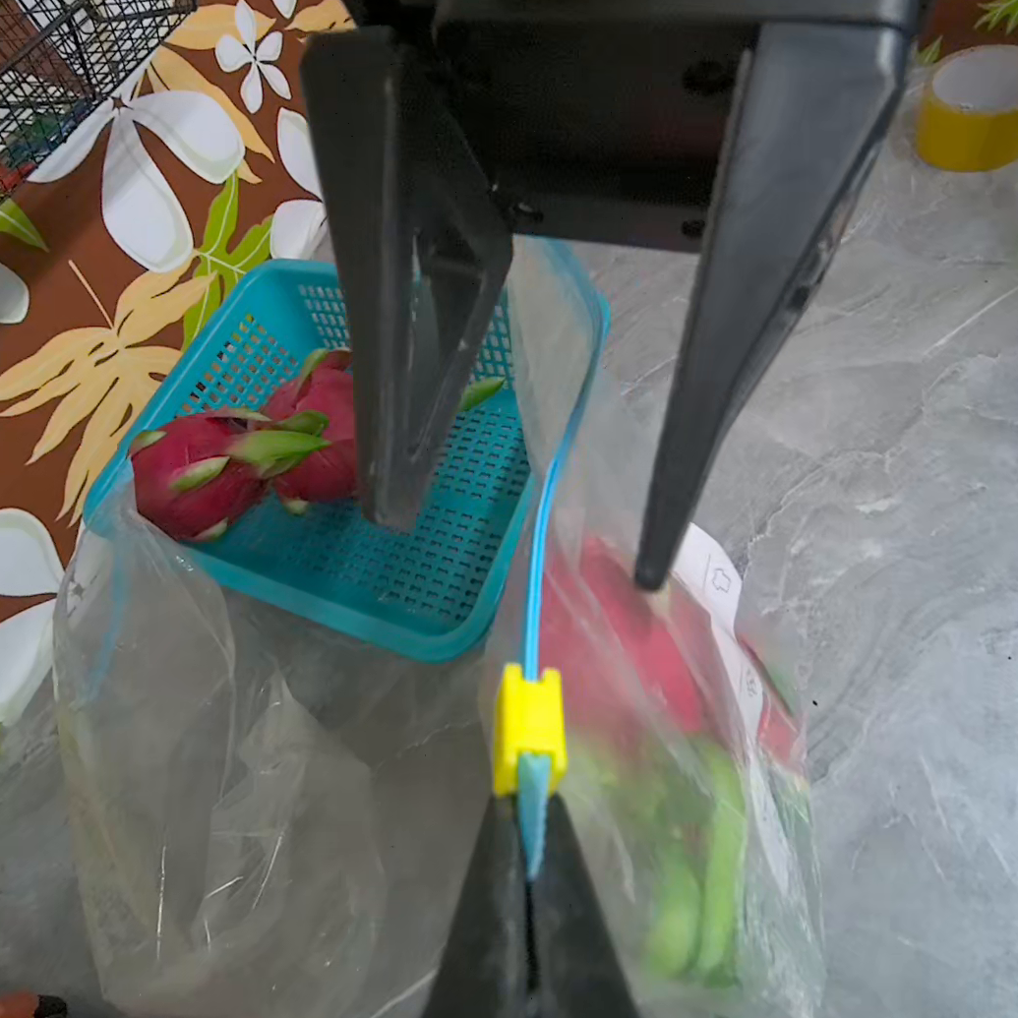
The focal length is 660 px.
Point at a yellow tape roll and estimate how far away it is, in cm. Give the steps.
Location: (988, 88)
Edges: (973, 170), (994, 46)
Span in pixels = √((994 − 973)² + (170 − 46)²) = 126 px
True span ≈ 10.2 cm
Distance from the camera = focal length × true span ÷ span in pixels = 660 × 10.2 ÷ 126 = 53.4 cm
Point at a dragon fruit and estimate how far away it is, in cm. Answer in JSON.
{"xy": [208, 460], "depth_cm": 44.4}
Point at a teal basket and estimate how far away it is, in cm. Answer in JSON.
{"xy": [404, 592], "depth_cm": 50.0}
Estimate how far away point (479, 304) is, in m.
0.15
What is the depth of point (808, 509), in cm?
45.0
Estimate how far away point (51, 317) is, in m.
0.57
